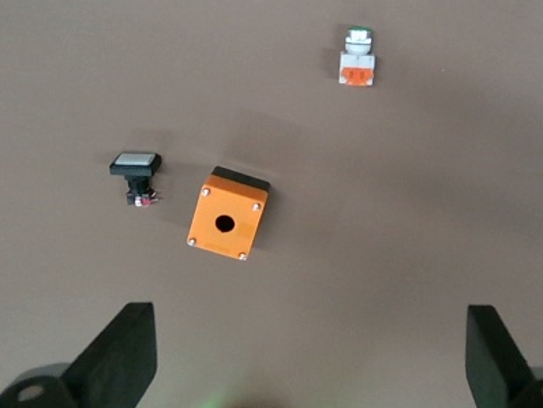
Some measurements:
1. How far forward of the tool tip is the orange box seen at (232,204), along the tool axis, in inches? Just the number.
16.6
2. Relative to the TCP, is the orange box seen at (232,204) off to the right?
No
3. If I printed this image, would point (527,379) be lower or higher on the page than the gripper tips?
Lower
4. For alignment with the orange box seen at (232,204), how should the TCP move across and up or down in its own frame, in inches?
left 4.5; down 2.0
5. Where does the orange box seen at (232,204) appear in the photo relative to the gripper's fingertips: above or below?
Above
